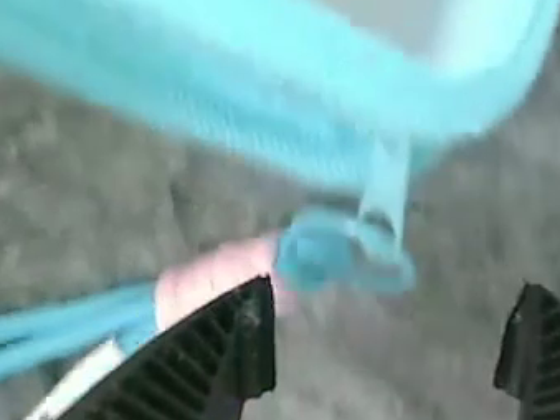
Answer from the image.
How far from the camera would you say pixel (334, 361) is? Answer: It's 17.4 centimetres away.
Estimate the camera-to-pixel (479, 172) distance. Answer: Somewhere near 17.0 centimetres.
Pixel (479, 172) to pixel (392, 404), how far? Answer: Best guess: 5.8 centimetres.
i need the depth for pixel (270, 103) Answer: 16.3 centimetres, roughly.
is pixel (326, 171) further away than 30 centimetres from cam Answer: no
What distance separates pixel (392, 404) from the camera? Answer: Estimated at 17.5 centimetres.
